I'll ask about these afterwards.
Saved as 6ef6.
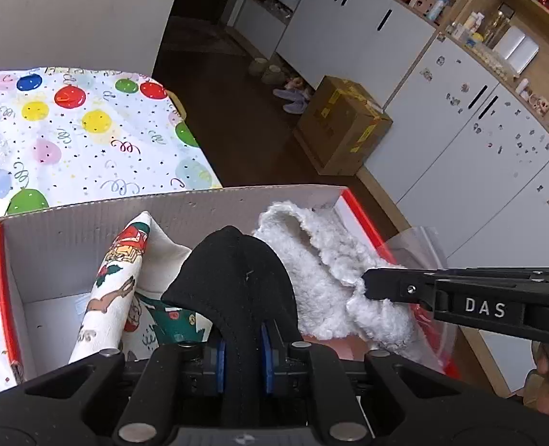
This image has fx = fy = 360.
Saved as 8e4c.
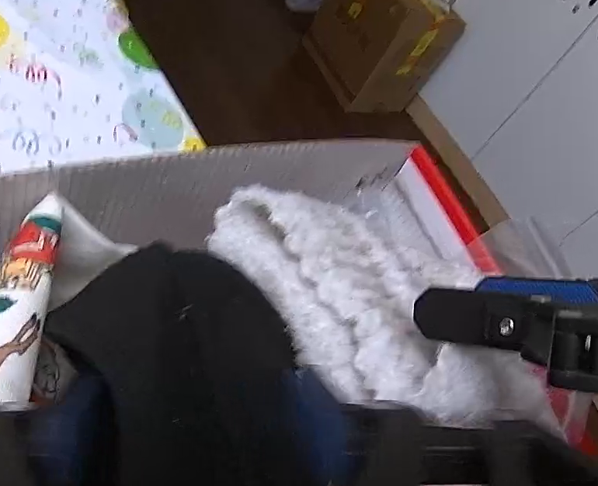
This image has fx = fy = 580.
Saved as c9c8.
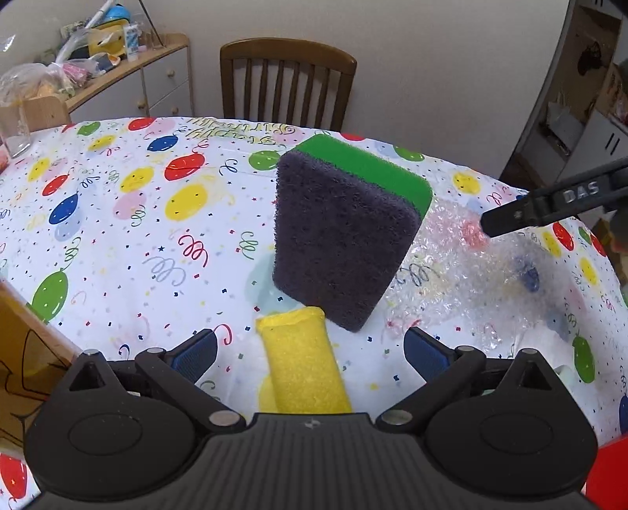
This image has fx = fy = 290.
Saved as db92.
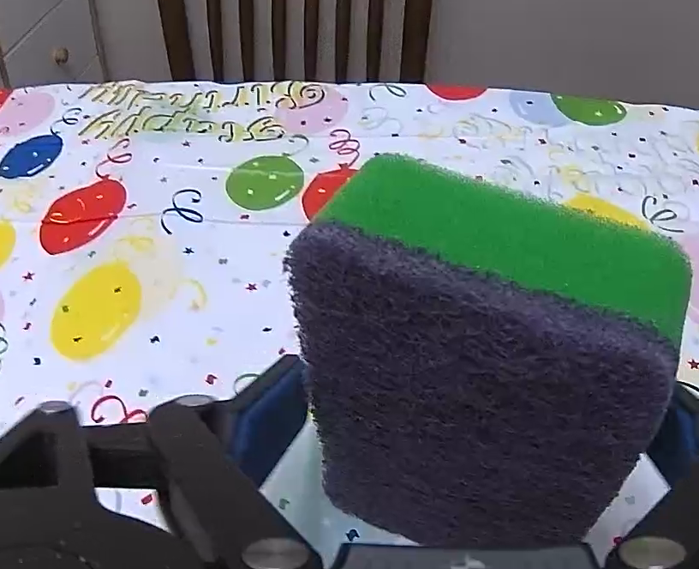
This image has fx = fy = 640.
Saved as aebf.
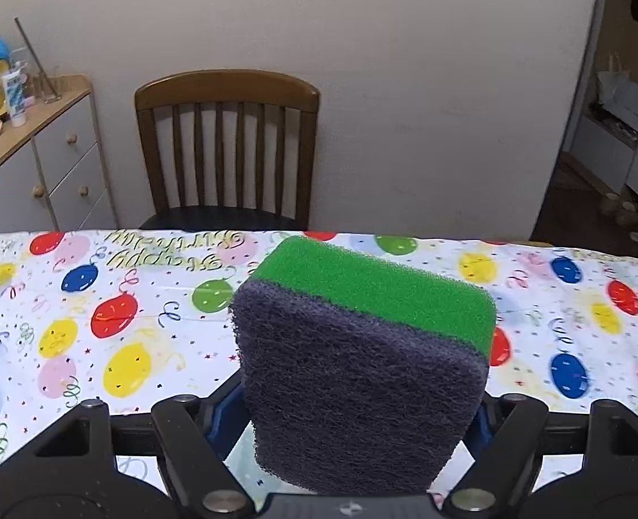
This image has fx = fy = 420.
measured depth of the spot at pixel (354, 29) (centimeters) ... 85.4
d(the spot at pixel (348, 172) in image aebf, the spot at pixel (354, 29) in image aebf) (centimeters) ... 37.1
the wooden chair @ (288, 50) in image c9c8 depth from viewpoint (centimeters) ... 72.7
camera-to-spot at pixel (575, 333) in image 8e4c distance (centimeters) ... 13.0
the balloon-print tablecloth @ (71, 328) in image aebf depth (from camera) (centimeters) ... 30.7
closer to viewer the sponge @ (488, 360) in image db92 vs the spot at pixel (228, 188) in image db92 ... sponge @ (488, 360) in image db92
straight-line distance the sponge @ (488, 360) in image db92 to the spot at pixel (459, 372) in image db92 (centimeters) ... 0.7
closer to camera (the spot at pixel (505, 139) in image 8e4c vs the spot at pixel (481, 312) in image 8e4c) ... spot at pixel (481, 312) in image 8e4c
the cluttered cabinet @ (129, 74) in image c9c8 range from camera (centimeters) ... 50.2
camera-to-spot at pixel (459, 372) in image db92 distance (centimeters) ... 10.0
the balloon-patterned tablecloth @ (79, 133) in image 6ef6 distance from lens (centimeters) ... 35.8
